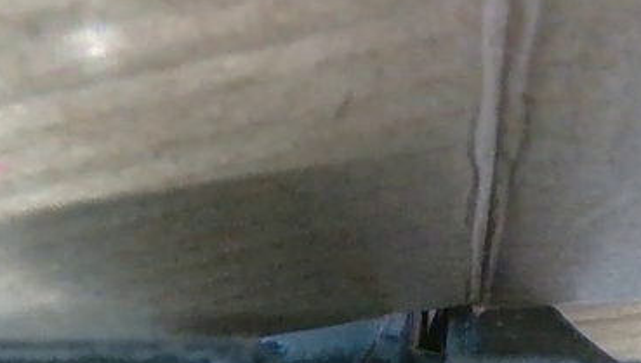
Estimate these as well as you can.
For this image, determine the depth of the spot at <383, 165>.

0.067m

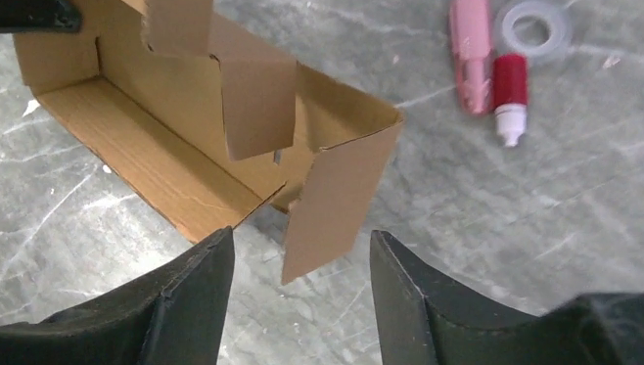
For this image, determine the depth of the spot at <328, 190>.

0.179m

